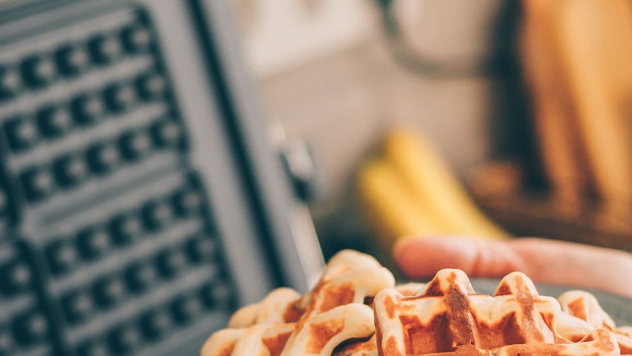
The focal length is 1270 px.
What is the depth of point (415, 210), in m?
0.929
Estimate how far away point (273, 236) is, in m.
0.718
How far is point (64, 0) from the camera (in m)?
0.660
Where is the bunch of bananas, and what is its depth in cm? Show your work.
Location: (417, 193)
Endpoints: (366, 161), (505, 239)
Apparent size = √((505 − 366)² + (239 − 161)²) = 159 px
Actual size ≈ 11.8 cm
Distance = focal length × actual size / apparent size = 1270 × 11.8 / 159 = 94.3 cm
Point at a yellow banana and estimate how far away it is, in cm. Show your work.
Location: (437, 183)
Endpoints: (389, 132), (494, 239)
Apparent size = √((494 − 389)² + (239 − 132)²) = 150 px
Actual size ≈ 11.2 cm
Distance = focal length × actual size / apparent size = 1270 × 11.2 / 150 = 94.8 cm
